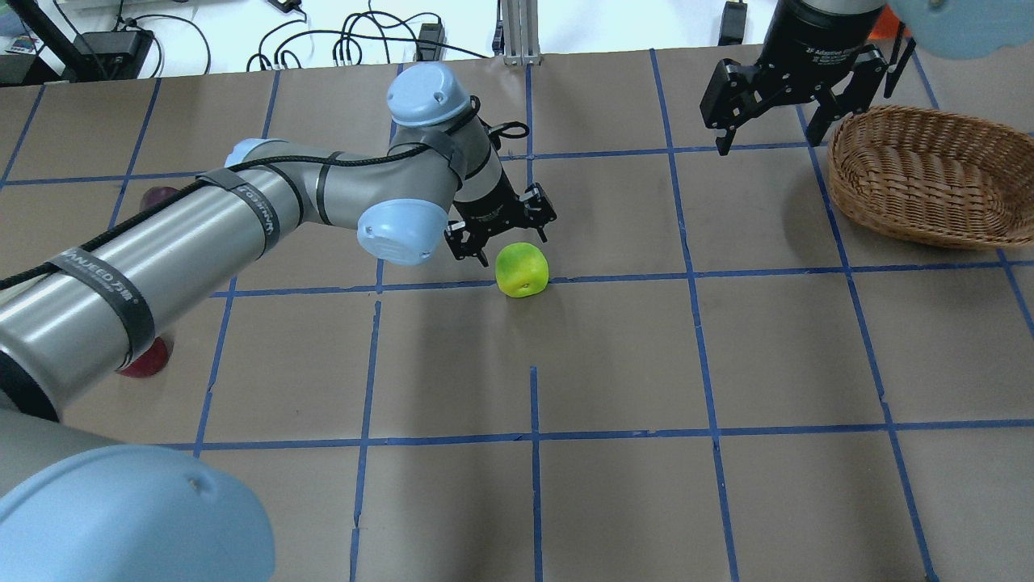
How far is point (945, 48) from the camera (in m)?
0.293
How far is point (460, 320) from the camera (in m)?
0.864
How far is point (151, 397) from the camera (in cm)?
83.8
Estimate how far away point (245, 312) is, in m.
0.891
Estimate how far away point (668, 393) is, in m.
0.801
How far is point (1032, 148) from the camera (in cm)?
86.5
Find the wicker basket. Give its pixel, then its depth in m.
(940, 179), 0.901 m
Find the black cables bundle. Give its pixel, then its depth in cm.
(346, 40), 118.9 cm
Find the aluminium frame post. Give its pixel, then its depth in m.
(520, 17), 0.967 m
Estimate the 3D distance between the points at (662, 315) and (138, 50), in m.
1.245
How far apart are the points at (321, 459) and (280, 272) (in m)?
0.314
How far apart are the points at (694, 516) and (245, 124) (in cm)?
100.2
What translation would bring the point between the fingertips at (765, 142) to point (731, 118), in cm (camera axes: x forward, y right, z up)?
-4.9, -5.3, 1.0
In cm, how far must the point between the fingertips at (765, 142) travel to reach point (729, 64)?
11.9
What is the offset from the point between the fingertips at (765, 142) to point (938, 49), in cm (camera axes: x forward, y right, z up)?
-28.3, -3.3, -2.5
